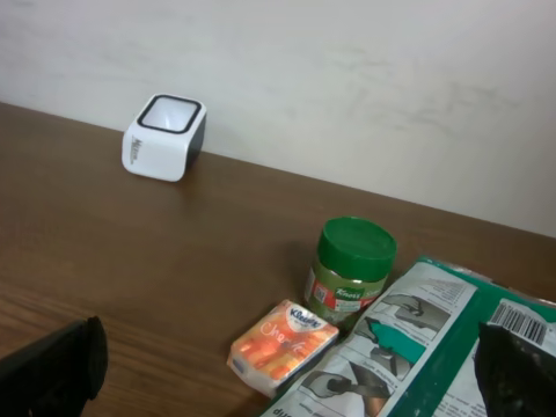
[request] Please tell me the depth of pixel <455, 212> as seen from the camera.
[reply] Around 61.5 centimetres.
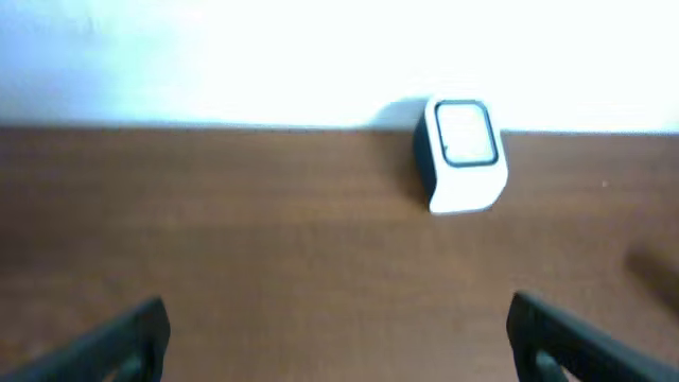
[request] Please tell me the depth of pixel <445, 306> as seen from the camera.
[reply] Around 36.5 centimetres.
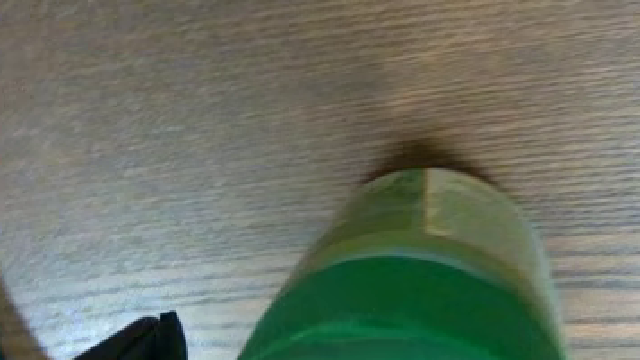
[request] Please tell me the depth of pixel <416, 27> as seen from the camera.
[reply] Around 15.4 centimetres.
